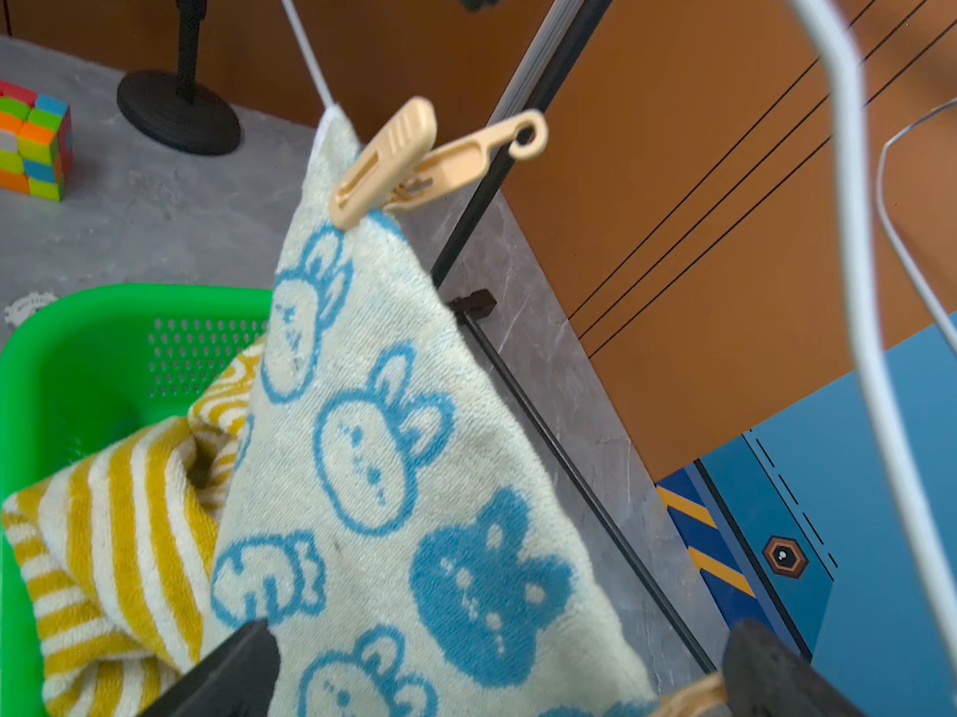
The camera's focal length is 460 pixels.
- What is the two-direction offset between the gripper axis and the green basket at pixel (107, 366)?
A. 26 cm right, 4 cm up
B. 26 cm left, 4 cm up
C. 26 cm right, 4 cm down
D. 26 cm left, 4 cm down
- D
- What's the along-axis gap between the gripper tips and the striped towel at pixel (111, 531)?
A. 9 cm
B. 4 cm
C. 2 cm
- A
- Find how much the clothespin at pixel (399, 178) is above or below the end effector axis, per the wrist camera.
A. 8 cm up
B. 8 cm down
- A
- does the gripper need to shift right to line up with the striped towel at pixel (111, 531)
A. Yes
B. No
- B
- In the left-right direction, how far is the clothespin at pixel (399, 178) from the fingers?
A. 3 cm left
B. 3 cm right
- A
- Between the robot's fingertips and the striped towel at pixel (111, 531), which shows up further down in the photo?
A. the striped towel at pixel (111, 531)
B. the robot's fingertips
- B
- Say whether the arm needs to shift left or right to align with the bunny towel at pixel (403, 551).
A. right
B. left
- B
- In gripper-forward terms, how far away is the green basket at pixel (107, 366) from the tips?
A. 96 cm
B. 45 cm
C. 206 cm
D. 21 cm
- D
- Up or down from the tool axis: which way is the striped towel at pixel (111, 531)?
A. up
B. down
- B
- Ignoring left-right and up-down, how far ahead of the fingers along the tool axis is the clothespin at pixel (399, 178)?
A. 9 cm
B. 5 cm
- A
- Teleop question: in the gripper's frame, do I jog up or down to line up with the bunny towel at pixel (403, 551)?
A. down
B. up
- A
